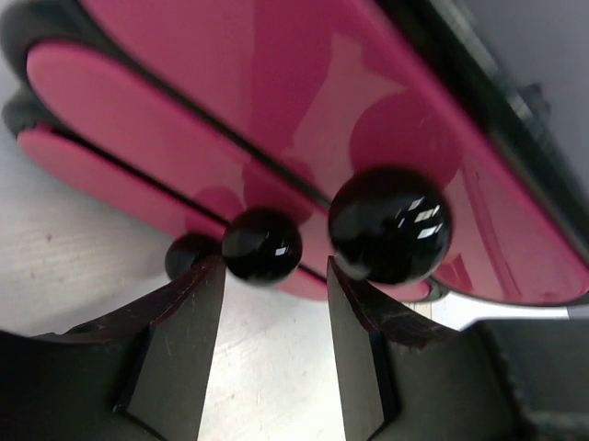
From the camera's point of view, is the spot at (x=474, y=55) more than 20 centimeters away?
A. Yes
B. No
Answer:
B
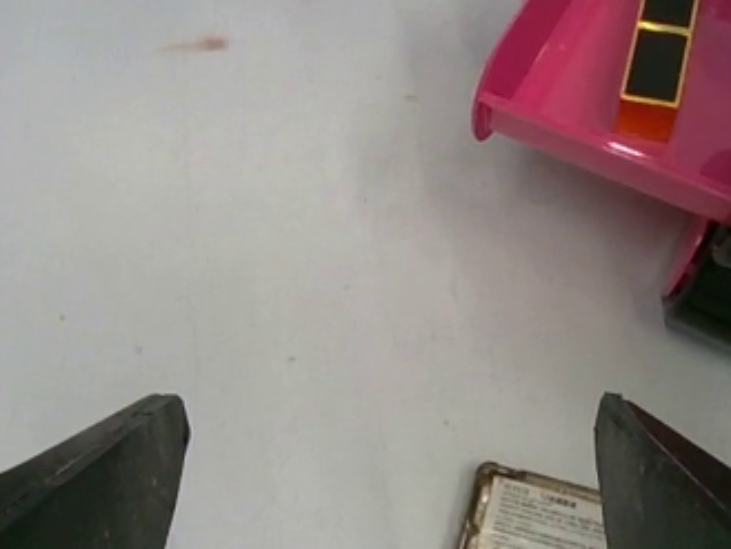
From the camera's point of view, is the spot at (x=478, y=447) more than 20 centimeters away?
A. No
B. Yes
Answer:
B
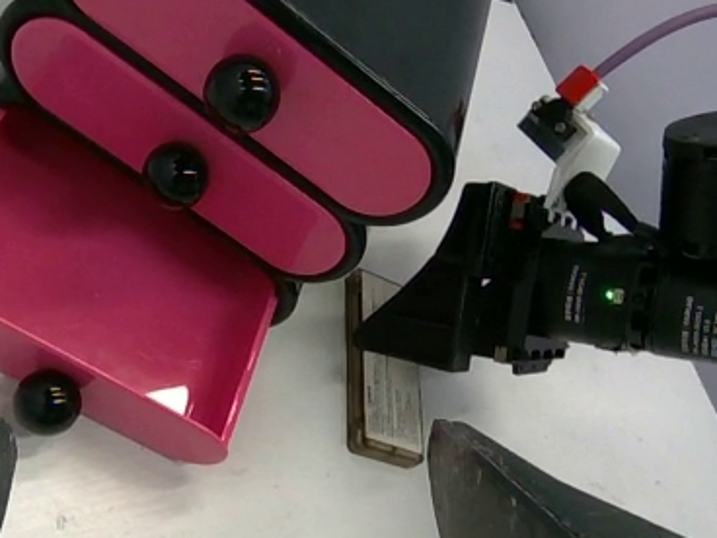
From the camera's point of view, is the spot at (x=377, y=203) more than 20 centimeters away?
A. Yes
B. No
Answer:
A
